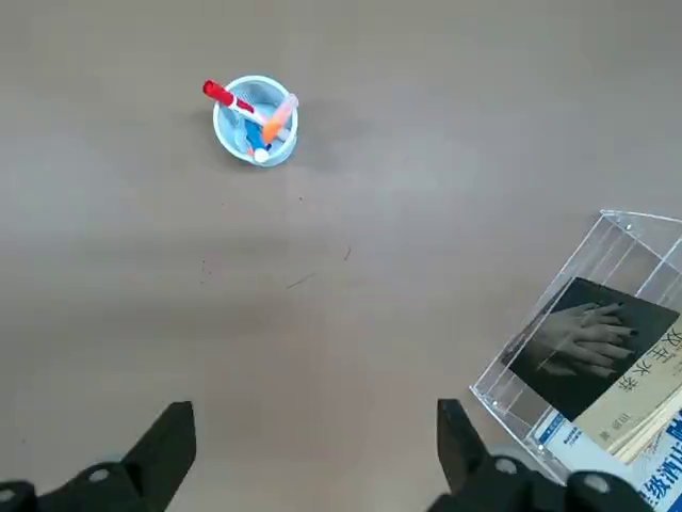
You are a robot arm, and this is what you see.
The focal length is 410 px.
- fingertip distance (the book at (600, 354)) (millimetres): 443
